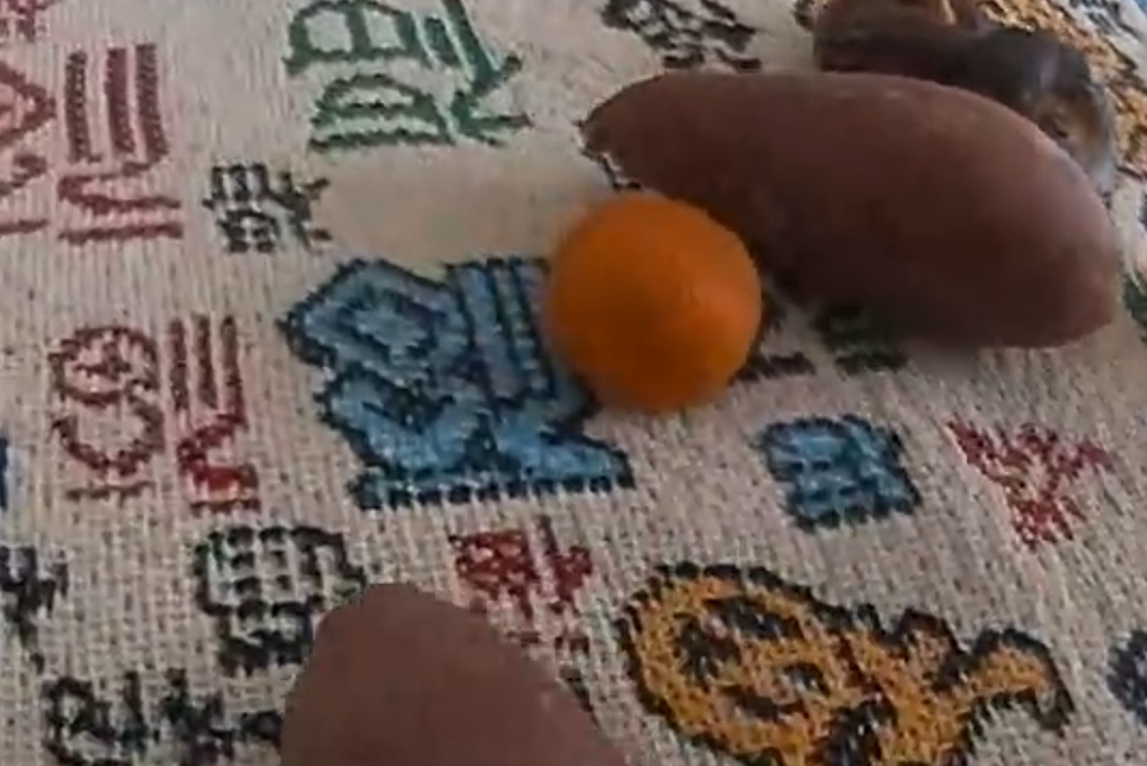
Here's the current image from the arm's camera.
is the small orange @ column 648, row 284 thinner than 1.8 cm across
No
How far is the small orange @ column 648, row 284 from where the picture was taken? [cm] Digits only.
18.3
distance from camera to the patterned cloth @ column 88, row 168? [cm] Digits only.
22.1
